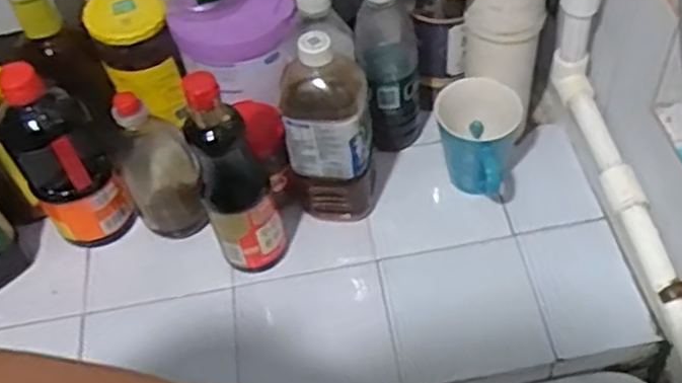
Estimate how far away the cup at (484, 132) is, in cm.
80.7
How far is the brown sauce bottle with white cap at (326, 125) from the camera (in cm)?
75.7
